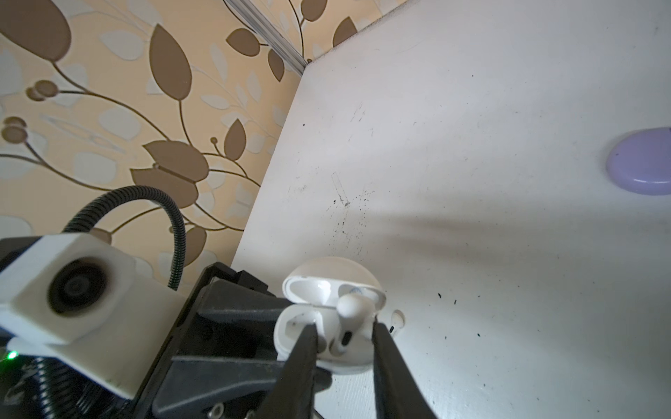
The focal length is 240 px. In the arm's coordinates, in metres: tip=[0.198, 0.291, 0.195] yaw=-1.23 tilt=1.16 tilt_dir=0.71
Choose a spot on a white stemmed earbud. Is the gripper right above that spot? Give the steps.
White stemmed earbud: at (355, 307)
Where the gripper would land: (352, 338)
Offset right in the image ≈ 0.005 m
Offset up in the image ≈ 0.010 m
Image right, in the arm's axes = (cos(yaw), sin(yaw)) = (cos(-1.23), sin(-1.23)) = (0.334, -0.942)
Image up, in the arm's axes = (-sin(yaw), cos(yaw)) = (0.942, 0.334)
Move = offset right * image right + offset up * image up = 0.005 * (0.334, -0.942) + 0.010 * (0.942, 0.334) = (0.011, -0.001) m
Goal = tip + move = (0.198, 0.291) + (0.011, -0.001) = (0.209, 0.290) m
Distance to move = sqrt(0.011^2 + (-0.001)^2) = 0.011 m
Lined up (within 0.02 m)? 0.011 < 0.02, so yes
